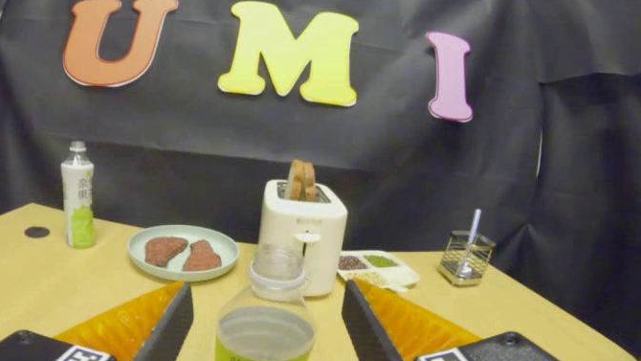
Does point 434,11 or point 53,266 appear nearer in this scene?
point 53,266

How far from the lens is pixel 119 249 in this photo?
1.549 ft

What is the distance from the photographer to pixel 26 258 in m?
0.31

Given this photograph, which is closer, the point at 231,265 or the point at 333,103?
the point at 231,265

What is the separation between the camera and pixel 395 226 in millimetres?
807

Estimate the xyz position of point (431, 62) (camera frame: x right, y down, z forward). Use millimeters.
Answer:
(327, -371, 773)

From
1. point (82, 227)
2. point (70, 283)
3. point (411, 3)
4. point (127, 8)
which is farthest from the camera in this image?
point (411, 3)

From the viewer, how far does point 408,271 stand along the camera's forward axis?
0.55 m

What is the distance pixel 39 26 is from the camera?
46.1cm

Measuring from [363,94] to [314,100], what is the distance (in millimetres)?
129

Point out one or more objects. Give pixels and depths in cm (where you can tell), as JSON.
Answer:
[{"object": "mesh holder", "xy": [467, 257]}, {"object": "clear juice bottle", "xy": [263, 351]}, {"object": "small snack tray", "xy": [377, 265], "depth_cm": 57.4}, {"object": "white toaster", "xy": [303, 232], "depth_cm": 41.5}, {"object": "pale plate", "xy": [183, 252], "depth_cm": 50.7}]

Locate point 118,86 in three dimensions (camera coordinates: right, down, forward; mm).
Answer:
(-478, -257, 590)

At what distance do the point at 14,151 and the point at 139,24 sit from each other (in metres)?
0.53

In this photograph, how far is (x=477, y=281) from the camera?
0.52m

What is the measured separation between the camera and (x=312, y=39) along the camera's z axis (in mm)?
706

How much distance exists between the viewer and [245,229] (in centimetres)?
71.0

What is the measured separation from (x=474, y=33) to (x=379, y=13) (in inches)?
13.24

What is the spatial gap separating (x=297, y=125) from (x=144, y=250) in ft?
1.50
